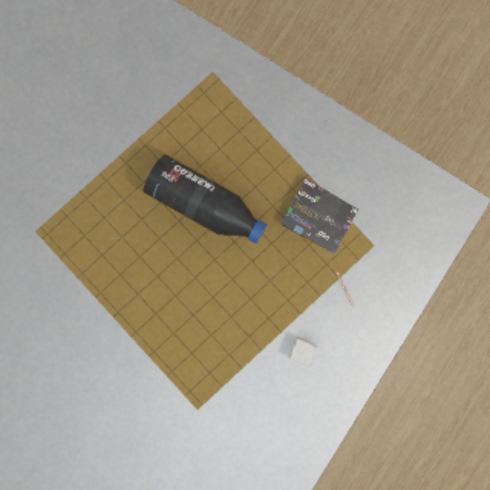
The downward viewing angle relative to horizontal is 86°.
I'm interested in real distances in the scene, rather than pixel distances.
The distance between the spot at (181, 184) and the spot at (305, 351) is 10.5 inches.
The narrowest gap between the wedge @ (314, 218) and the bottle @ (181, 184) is 0.8 inches.
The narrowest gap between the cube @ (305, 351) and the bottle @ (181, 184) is 5.3 inches.
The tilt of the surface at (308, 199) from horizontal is 13°.
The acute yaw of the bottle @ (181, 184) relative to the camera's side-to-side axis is 30°.
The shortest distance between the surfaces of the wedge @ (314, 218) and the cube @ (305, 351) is 4.8 inches.
